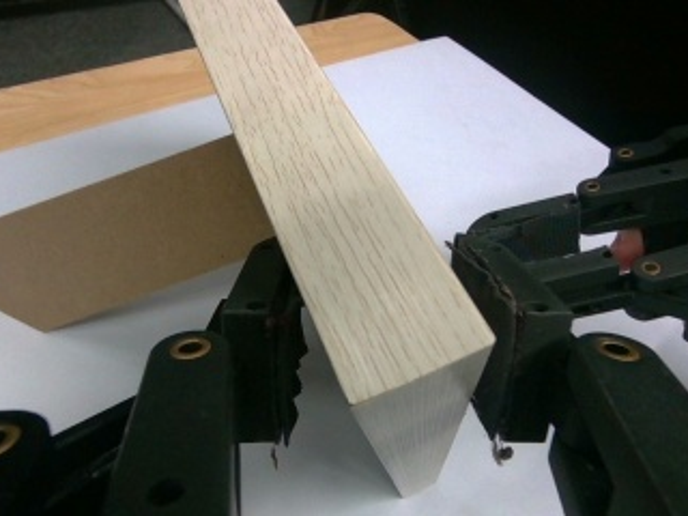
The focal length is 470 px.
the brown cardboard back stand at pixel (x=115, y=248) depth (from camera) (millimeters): 220
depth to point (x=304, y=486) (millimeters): 218
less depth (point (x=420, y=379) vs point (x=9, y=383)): point (x=420, y=379)
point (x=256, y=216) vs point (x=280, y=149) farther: point (x=256, y=216)
